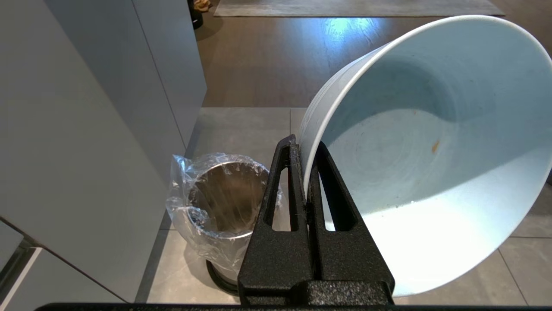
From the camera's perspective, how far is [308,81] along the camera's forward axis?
137.9 cm

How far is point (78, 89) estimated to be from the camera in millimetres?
450

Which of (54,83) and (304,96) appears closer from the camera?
(54,83)

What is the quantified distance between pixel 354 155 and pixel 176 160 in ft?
1.598

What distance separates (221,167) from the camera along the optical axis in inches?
25.40

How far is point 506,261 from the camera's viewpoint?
783 millimetres

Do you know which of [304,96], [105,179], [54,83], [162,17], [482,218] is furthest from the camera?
[304,96]

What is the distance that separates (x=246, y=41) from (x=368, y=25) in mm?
803

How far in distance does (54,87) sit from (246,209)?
44.1cm

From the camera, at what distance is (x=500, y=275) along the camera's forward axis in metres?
0.758

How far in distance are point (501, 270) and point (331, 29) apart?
5.005 ft

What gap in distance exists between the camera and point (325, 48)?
5.260ft

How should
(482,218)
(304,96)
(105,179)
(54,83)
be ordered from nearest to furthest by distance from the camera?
(482,218)
(54,83)
(105,179)
(304,96)

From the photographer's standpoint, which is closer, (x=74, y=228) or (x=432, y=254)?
(x=432, y=254)

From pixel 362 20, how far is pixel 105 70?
1.779m

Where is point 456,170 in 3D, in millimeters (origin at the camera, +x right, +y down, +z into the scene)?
(140, 7, 215)

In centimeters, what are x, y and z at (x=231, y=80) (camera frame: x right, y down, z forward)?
(-20.7, -39.5, 138.1)

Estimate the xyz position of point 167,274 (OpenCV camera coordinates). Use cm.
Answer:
(-29.0, 30.7, 77.3)

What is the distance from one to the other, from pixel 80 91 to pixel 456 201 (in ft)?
1.745

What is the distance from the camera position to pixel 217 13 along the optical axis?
1.891 meters

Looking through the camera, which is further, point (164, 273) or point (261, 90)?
point (261, 90)

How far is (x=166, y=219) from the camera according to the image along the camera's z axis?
0.879 meters

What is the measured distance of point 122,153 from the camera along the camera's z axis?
0.579 meters
